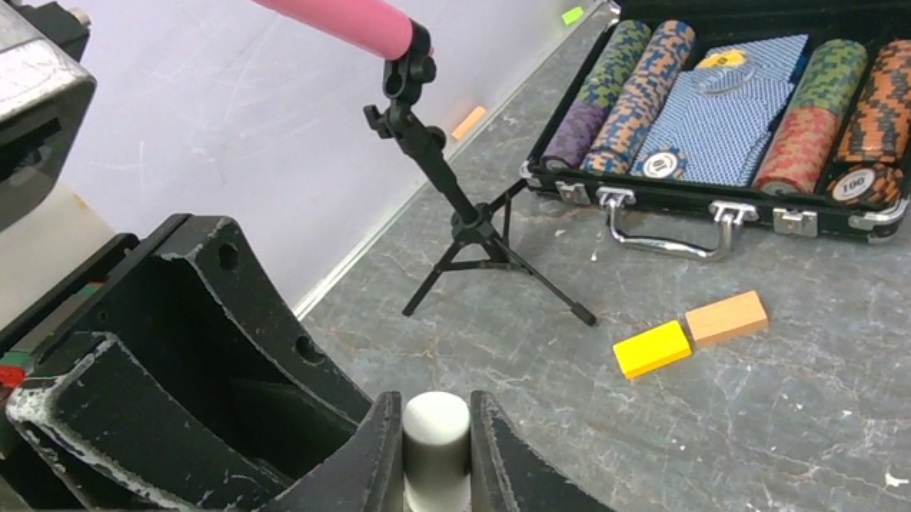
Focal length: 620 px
**Question:** Would pulling the yellow block @ (648, 351) to the right bring it closer to the centre of the photo?
Options: no | yes
**Answer:** no

**Question:** Suppose two grippers wait at opposite side edges of the image. Which one, right or left, has the longer reach to the orange block @ (732, 318)?
Options: left | right
**Answer:** left

